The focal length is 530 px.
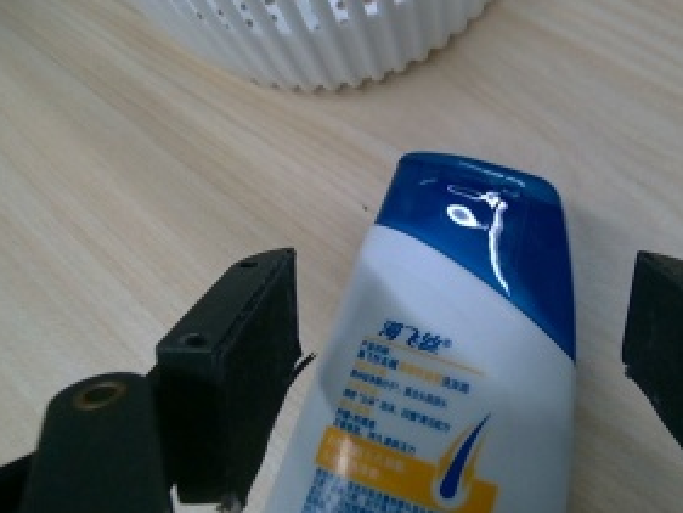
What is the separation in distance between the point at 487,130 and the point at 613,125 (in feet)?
0.12

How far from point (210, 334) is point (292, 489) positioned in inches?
1.99

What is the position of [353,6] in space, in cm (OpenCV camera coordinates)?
(0.3, -6.3, 13.2)

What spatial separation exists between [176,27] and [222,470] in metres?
0.13

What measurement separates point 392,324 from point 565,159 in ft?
0.25

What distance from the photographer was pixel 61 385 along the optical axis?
0.17m

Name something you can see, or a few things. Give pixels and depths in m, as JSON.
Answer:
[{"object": "shampoo bottle", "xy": [448, 378], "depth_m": 0.102}]

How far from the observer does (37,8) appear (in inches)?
8.44

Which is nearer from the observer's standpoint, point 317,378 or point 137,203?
point 317,378

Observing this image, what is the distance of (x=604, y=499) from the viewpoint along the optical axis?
4.67 inches

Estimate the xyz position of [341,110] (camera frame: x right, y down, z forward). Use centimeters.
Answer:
(0.0, -4.6, 16.7)

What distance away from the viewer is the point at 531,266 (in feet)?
0.35

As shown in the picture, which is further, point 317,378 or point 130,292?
point 130,292

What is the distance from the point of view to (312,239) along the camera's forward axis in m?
0.16

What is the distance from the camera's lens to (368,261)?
117mm

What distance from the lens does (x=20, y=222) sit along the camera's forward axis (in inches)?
7.33

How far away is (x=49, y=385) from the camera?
0.544 feet

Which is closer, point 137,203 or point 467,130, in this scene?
point 467,130
